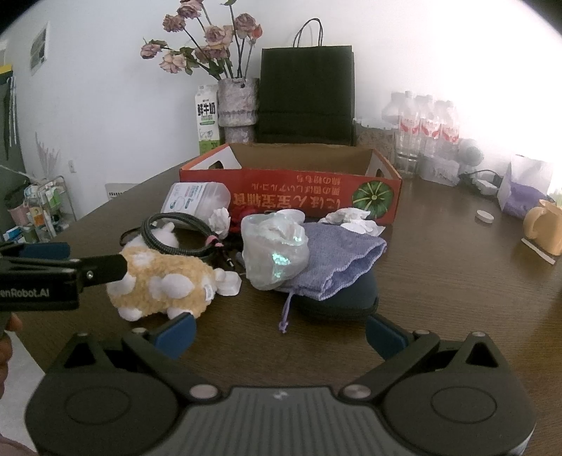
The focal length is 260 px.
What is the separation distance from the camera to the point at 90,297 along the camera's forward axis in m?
0.24

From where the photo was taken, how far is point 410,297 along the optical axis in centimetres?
24.0

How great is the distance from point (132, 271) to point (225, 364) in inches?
4.22

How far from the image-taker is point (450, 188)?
0.53 meters

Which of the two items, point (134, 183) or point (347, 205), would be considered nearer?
point (347, 205)

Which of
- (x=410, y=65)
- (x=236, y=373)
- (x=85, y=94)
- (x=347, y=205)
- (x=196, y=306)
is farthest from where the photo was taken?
(x=85, y=94)

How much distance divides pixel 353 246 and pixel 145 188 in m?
0.51

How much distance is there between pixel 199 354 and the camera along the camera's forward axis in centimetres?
19.2

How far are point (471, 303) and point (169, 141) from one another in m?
1.08

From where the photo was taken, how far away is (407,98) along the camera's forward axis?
0.57 m

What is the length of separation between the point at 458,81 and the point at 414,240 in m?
0.60

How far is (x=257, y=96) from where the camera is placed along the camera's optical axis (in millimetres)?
663

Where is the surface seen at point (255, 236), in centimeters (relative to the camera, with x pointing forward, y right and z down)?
(21.5, -2.1, -1.4)

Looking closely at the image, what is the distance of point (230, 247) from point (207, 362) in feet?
0.47

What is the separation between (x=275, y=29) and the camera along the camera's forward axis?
58.1 cm

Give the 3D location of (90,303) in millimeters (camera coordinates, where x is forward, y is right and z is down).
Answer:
(234, -217, 57)

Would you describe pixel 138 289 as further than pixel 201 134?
No

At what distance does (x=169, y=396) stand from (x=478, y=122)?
0.89 meters

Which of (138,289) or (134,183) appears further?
(134,183)

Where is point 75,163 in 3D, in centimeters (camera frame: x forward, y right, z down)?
(118.3, -129.0, -56.5)

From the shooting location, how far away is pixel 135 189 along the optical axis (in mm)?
538

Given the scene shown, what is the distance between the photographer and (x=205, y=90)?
68.2 centimetres

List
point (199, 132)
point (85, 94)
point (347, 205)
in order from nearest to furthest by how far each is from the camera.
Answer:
point (347, 205), point (199, 132), point (85, 94)
